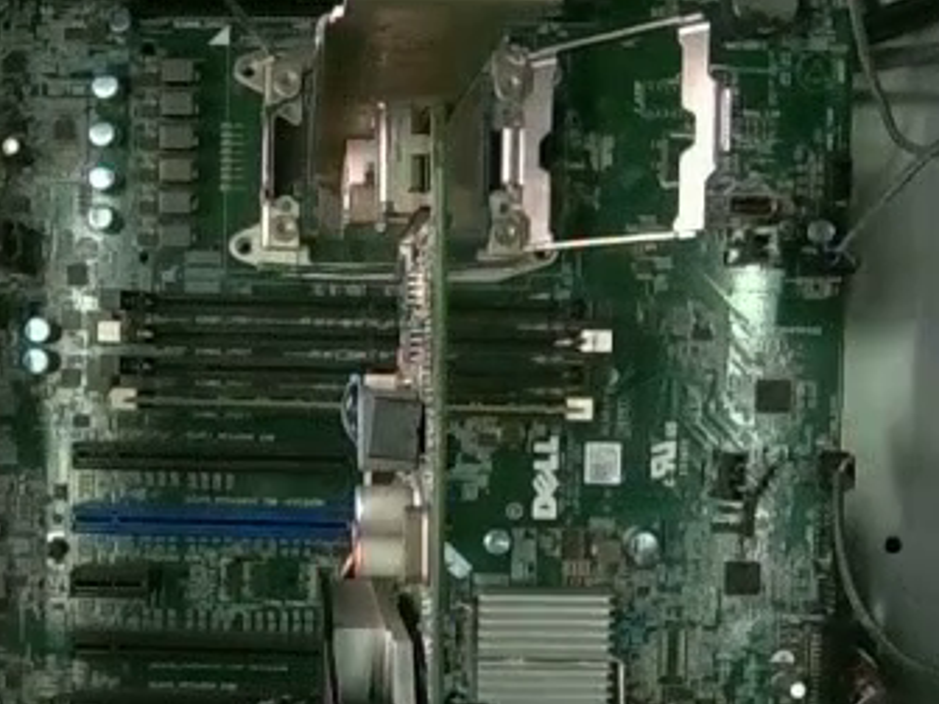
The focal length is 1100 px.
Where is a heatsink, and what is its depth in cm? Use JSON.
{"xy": [546, 663], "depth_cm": 34.7}
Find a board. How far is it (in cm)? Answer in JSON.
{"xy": [658, 440], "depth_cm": 34.9}
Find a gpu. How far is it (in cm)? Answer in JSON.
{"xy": [378, 691], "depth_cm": 13.9}
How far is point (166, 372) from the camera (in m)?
0.35
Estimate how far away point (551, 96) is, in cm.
33.5
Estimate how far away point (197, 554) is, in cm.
35.6
